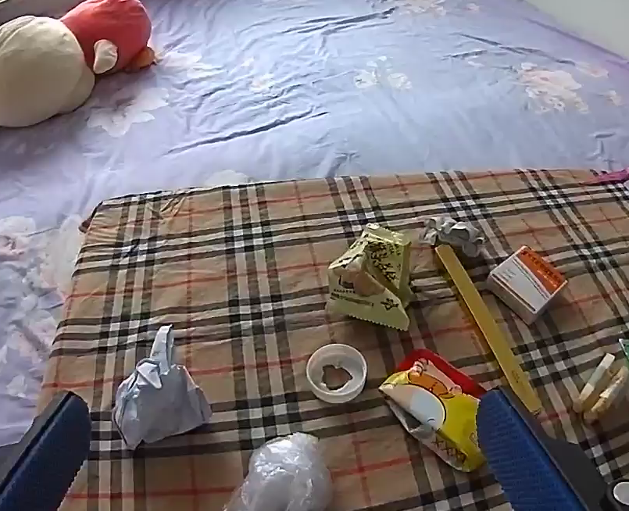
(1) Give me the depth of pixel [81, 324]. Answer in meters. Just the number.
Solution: 0.344
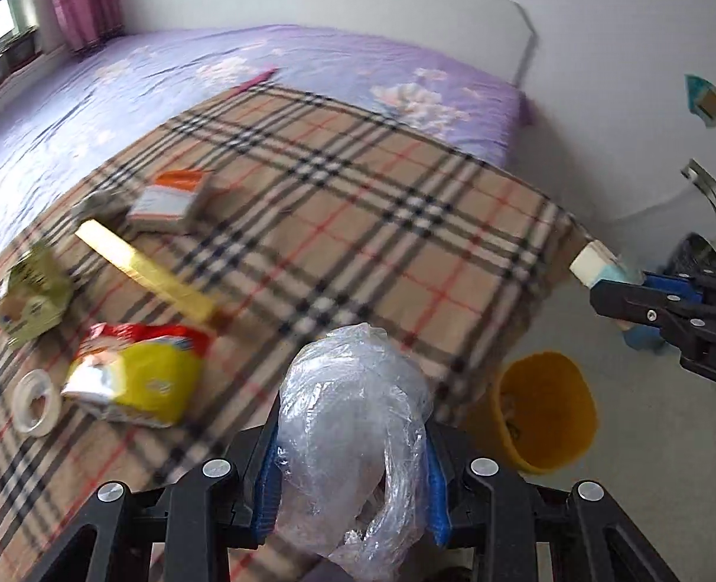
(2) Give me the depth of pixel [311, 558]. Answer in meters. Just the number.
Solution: 0.123
